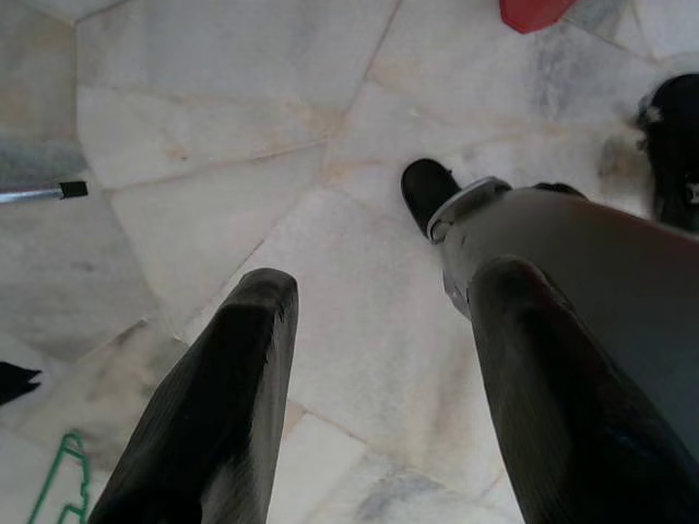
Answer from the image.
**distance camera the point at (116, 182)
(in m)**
0.639 metres.

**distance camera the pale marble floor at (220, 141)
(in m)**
0.615 metres.

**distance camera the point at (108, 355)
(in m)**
0.693 metres.

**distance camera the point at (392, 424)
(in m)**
0.658 metres.

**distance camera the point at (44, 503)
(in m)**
0.777 metres.

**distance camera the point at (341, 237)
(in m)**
0.624 metres.

